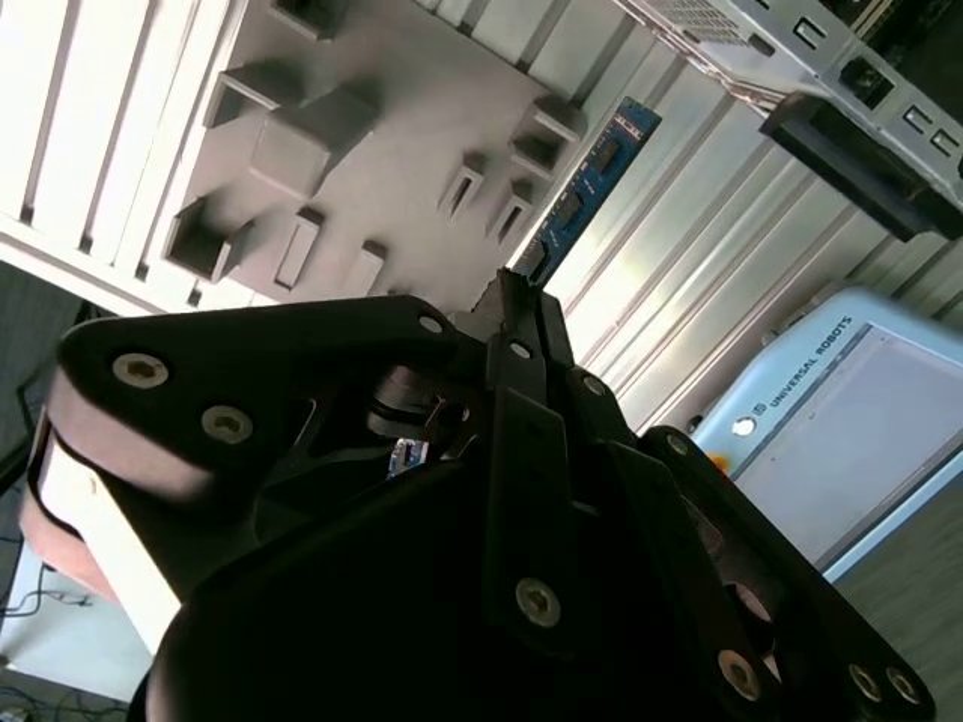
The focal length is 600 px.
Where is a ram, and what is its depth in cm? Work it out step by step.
Location: (595, 181)
Opposite edges: (530, 277), (643, 107)
Span in pixels = √((643 - 530)² + (277 - 107)²) = 204 px
True span ≈ 5.4 cm
Depth = focal length × true span / span in pixels = 600 × 5.4 / 204 = 15.9 cm
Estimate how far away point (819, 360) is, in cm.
40.9
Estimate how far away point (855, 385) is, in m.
0.43
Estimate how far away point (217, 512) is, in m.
0.07
